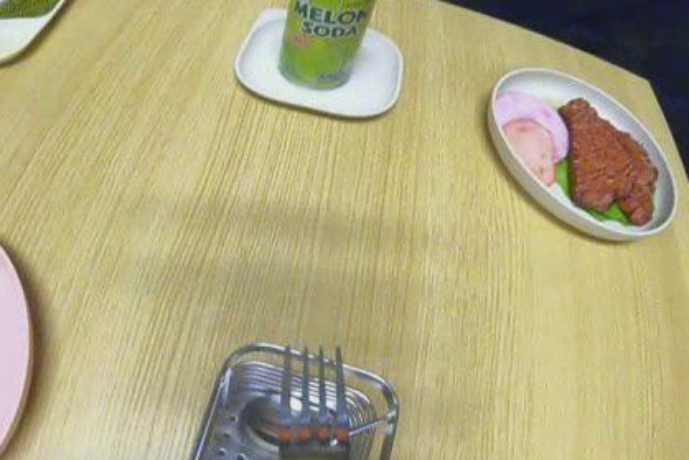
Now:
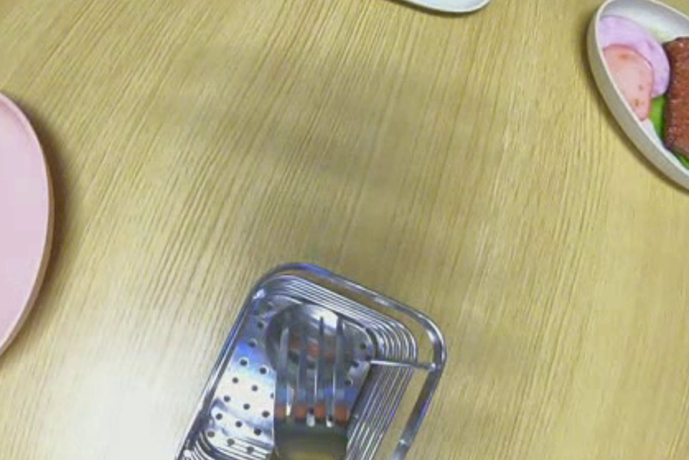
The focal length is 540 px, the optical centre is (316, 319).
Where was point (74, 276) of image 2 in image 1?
[56, 391]
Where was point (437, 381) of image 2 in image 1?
[404, 443]
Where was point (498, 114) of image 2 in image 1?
[417, 203]
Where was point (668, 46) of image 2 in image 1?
[563, 111]
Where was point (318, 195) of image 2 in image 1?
[268, 295]
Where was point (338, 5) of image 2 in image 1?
[265, 123]
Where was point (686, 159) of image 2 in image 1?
[597, 211]
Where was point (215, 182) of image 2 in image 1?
[174, 292]
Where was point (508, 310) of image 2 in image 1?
[458, 376]
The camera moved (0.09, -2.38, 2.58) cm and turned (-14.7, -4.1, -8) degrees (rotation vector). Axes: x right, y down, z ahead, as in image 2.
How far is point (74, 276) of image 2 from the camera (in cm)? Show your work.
Same point in image 1: (56, 391)
Lens distortion: too large to triangulate
Estimated depth ≈ 26.8 cm
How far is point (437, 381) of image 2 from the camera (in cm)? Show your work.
Same point in image 1: (404, 443)
Lens distortion: too large to triangulate
Estimated depth ≈ 28.7 cm
